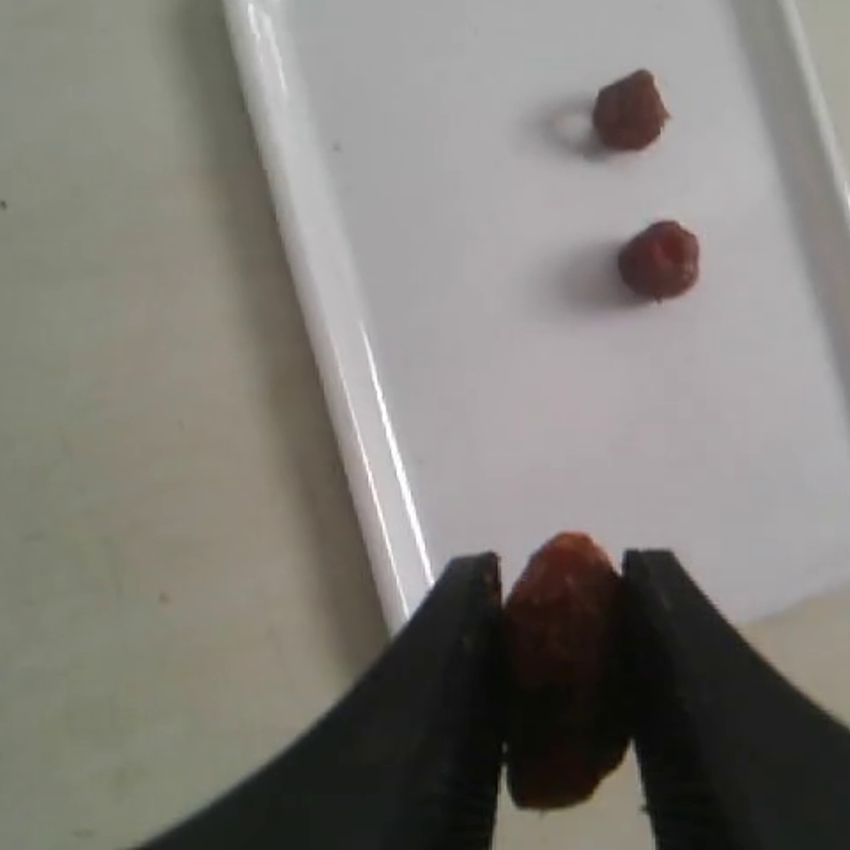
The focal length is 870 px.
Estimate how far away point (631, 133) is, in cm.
28.9
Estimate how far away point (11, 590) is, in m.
0.239
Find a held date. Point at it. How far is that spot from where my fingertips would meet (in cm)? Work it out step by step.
Where the fingertips would meet: pixel (560, 617), depth: about 12.0 cm
Held date: pixel (564, 680), depth: about 10.2 cm
Ahead = object depth - fingertip depth = 10.2 - 12.0 = -1.8 cm
Right of the fingertips: about 0.0 cm
Down from the fingertips: about 0.3 cm
Distance = sqrt(ahead^2 + right^2 + down^2) = sqrt((-1.8)^2 + 0.0^2 + 0.3^2) = 1.8 cm
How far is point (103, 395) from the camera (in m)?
0.251
